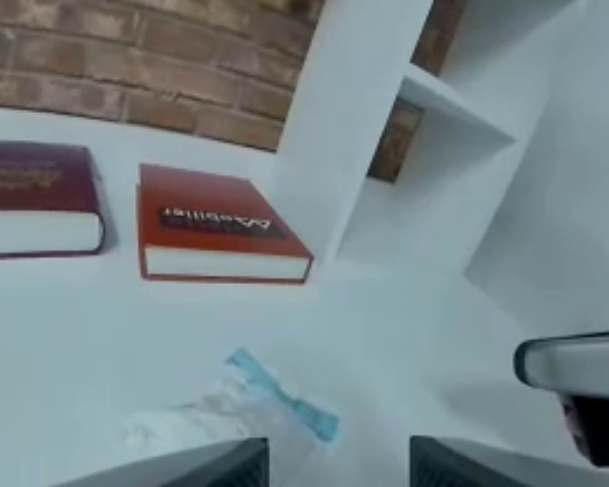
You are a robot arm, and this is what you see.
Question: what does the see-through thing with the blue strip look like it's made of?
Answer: clear plastic

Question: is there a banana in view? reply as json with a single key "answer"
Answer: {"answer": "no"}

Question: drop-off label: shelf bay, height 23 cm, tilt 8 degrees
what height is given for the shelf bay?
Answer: 23 cm

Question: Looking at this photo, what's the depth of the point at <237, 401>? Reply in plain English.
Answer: The photo places the point at <237, 401> at a depth of 19.1 cm.

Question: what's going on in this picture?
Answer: a gripper hovers over a white surface with a clear plastic bag that has a blue strip, two red-toned books and a white shelf unit, with a brick-patterned wall behind.

